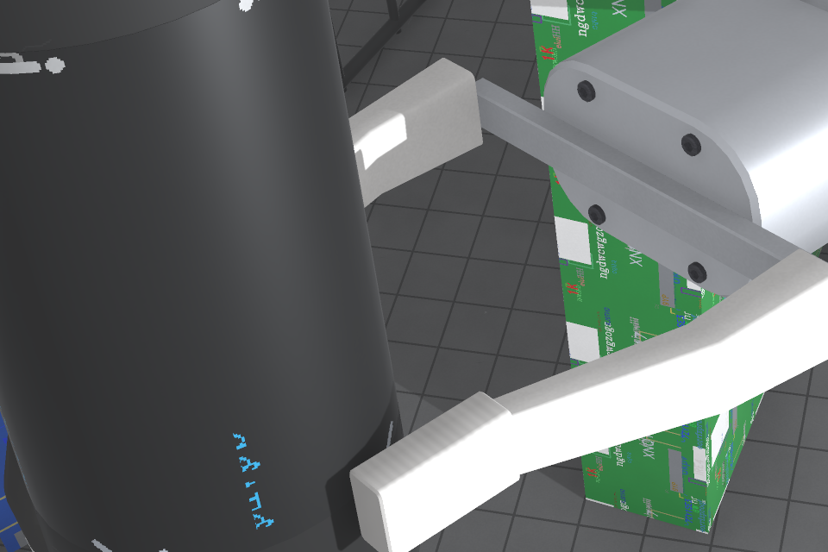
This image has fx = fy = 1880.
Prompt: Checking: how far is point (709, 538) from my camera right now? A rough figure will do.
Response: around 776mm

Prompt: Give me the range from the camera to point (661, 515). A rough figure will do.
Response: around 781mm

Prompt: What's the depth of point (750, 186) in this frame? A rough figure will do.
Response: around 401mm

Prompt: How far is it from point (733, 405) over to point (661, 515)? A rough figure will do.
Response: around 412mm

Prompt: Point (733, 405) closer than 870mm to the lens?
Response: yep

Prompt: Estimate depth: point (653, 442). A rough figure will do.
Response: around 744mm

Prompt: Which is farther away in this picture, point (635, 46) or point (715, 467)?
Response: point (715, 467)

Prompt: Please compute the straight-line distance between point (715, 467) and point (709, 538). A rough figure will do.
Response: around 36mm

